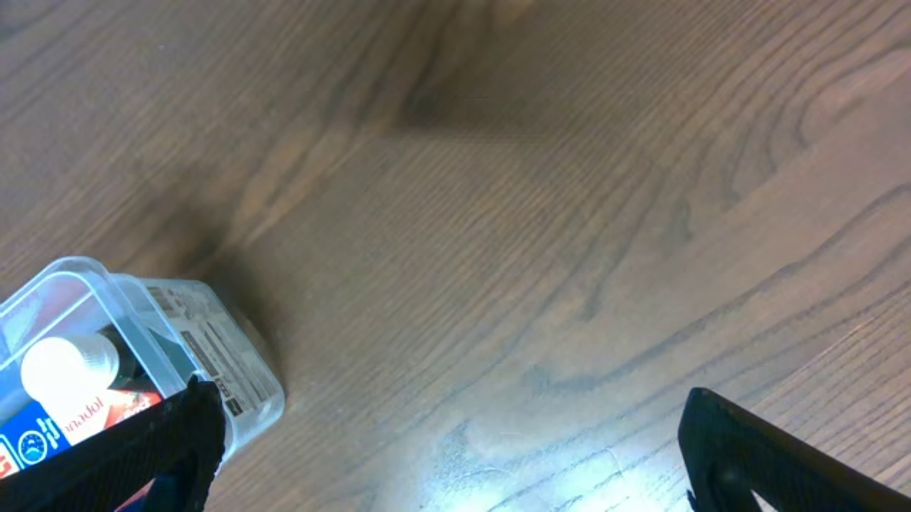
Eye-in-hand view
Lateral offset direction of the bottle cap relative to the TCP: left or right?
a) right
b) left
b
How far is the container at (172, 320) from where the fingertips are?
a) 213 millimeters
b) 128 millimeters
a
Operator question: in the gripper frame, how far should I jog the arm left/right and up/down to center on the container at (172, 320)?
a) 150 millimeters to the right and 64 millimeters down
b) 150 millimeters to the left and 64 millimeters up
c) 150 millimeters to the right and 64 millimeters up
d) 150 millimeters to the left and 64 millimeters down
d
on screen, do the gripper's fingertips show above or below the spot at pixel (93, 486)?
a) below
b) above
b
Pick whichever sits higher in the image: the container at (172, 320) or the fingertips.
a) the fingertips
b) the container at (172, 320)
b
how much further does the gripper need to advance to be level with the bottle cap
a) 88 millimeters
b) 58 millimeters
a
